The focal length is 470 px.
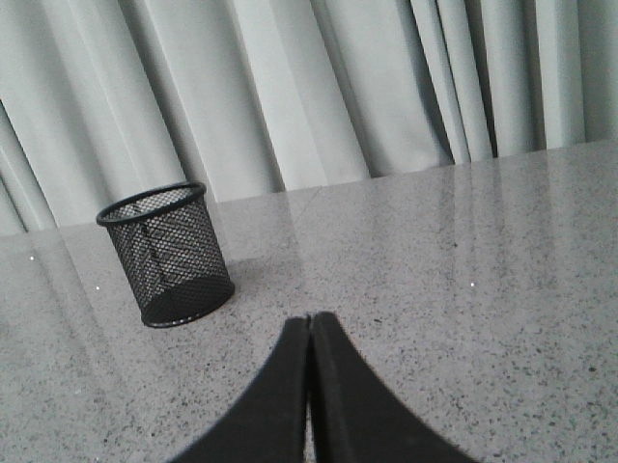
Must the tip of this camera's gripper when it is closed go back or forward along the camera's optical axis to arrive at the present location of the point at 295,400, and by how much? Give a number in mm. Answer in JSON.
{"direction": "back", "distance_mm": 41}

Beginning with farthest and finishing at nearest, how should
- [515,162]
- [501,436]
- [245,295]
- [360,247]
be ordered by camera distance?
[515,162] > [360,247] > [245,295] > [501,436]

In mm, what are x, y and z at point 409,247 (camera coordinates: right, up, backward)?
(85, -23, -412)

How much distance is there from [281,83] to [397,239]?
31.6cm

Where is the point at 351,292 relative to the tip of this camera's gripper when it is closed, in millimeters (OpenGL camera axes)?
(29, -23, -243)

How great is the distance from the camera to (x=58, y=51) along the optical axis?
0.742m

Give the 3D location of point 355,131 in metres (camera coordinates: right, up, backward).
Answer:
(0.062, 0.128, -0.674)

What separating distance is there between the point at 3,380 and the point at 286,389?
0.375m

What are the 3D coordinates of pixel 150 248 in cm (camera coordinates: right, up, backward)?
(-12.2, -2.0, -35.8)

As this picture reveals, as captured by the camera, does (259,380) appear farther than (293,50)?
No

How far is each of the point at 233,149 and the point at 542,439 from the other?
57.7cm

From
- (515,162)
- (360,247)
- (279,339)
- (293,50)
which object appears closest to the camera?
(279,339)

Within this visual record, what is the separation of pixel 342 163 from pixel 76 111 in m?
0.443

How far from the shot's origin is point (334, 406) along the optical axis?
2.92 inches

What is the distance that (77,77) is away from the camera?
0.746 m

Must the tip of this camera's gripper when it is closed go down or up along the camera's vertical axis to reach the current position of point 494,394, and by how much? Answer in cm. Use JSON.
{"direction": "down", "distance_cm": 5.2}

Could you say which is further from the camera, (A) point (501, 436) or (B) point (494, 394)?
(B) point (494, 394)

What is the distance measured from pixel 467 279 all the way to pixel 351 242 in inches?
5.43

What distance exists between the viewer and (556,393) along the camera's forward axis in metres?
0.223

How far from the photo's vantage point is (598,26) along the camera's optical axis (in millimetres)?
565

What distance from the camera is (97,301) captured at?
18.42 inches

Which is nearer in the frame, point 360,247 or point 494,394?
point 494,394

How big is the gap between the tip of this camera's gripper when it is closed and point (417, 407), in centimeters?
14.1

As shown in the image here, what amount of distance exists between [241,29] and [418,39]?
234mm

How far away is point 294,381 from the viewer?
0.082 metres

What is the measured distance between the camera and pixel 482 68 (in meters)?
0.613

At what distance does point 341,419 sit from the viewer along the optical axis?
70 mm
